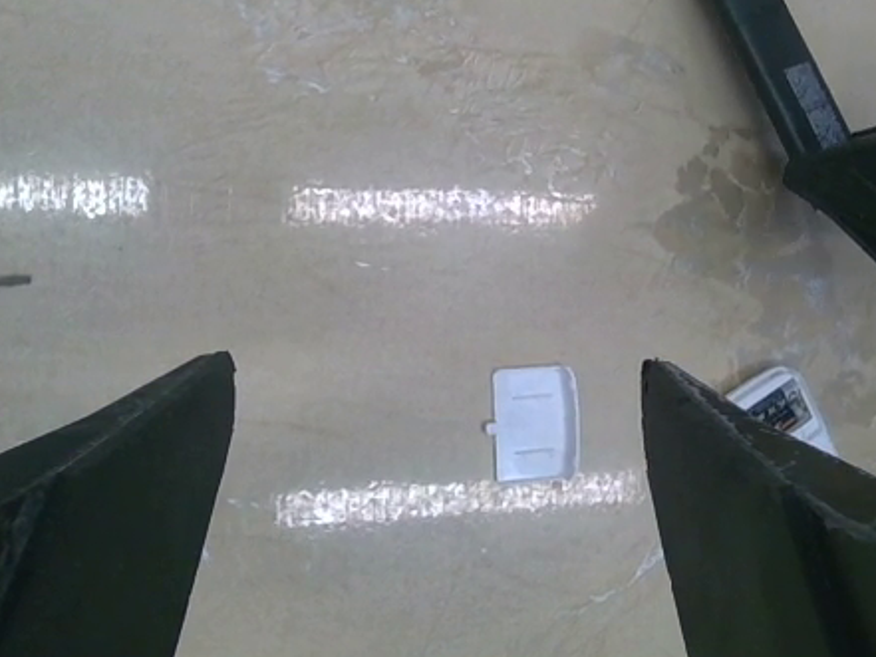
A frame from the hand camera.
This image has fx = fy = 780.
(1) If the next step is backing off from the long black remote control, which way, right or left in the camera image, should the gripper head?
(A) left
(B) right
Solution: (A)
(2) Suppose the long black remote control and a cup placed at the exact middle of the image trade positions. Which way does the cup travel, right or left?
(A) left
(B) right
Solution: (B)
